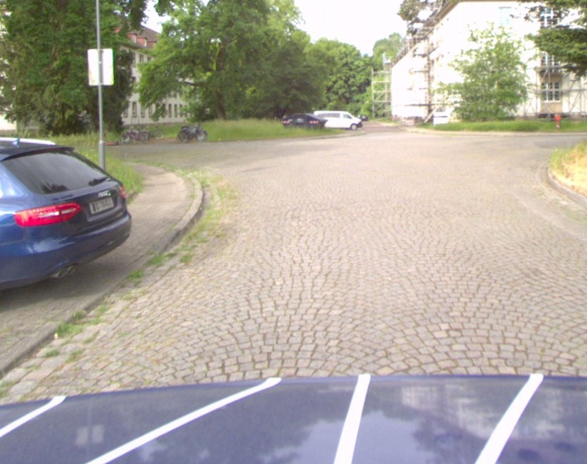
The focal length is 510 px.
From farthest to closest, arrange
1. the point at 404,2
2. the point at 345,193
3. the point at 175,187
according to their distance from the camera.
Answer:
the point at 404,2, the point at 175,187, the point at 345,193

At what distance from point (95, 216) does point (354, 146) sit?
1974cm

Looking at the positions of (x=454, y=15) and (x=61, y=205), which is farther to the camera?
(x=454, y=15)

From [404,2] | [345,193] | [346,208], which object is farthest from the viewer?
[404,2]

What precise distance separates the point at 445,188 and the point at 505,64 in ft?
102

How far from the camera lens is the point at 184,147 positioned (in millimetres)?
28660

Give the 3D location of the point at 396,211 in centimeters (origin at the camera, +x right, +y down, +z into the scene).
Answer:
(180, -35, 871)

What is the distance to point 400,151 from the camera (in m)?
20.3

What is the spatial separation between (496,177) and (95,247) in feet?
32.9

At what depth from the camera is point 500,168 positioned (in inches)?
557

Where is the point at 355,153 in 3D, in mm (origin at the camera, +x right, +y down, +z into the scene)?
(2576, -3135, 20399)

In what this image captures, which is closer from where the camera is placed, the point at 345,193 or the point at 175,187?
the point at 345,193

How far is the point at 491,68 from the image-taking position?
140 ft

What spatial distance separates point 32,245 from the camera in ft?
15.0

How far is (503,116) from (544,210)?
32.2 m

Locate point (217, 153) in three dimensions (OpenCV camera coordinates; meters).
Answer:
(-3.38, -3.69, 24.01)

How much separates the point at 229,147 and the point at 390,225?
20.8m

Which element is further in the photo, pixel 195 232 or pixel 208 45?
pixel 208 45

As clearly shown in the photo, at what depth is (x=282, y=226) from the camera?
8152 millimetres

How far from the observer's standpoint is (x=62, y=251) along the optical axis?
4841 millimetres

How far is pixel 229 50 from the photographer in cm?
4903

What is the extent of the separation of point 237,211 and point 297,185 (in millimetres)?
2766

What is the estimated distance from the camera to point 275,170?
15.6 meters
